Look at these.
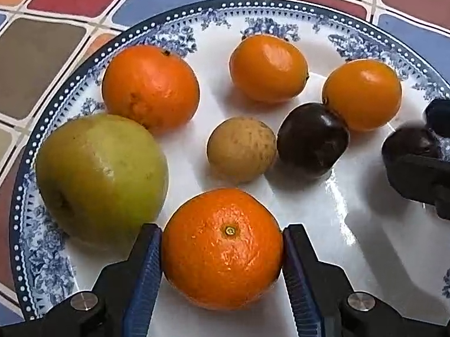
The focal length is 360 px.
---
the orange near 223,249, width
3.7 cm
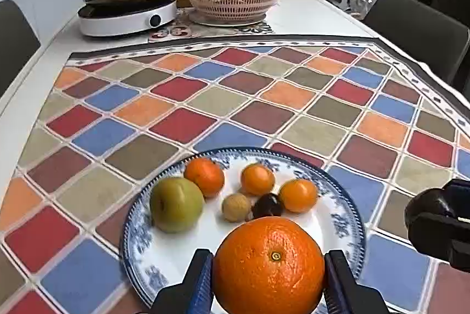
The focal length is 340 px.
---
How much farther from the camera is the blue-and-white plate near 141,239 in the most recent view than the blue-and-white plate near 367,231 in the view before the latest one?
13.7 cm
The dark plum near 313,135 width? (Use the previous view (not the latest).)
2.6 cm
